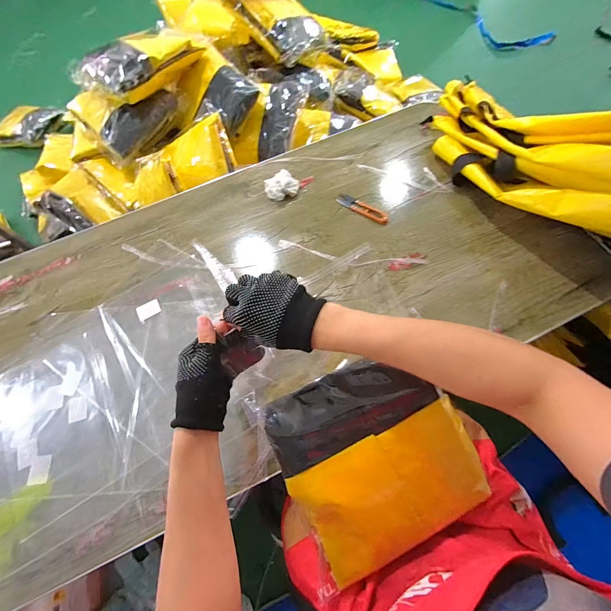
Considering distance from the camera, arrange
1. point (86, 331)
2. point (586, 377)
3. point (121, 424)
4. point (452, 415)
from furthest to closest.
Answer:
point (86, 331) > point (121, 424) > point (452, 415) > point (586, 377)

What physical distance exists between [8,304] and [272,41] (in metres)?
0.989

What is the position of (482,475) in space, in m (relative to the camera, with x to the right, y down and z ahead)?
(0.232, 0.222, 0.390)

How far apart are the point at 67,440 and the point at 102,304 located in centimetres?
23.7

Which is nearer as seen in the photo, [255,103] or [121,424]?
[121,424]

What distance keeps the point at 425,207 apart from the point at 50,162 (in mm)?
1526

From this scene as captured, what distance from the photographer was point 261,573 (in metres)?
0.749

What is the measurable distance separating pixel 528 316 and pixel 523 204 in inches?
7.63

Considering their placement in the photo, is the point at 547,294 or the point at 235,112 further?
the point at 235,112

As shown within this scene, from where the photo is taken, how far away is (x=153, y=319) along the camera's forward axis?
21.36 inches

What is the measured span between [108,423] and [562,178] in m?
0.821

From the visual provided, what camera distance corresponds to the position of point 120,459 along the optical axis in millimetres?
451

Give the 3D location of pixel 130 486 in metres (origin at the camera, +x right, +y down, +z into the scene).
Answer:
(-0.257, 0.266, 0.437)

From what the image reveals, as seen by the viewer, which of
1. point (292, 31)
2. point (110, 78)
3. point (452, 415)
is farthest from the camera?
point (292, 31)

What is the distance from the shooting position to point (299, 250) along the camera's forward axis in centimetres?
57.9

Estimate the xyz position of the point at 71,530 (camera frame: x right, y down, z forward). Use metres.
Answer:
(-0.330, 0.318, 0.420)

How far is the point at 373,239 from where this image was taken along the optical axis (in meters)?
0.578

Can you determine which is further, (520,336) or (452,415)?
(520,336)

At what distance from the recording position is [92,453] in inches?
18.02

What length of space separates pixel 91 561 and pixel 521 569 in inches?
19.90

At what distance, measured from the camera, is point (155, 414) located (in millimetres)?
471

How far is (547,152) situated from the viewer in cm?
47.2

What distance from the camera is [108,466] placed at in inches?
17.74
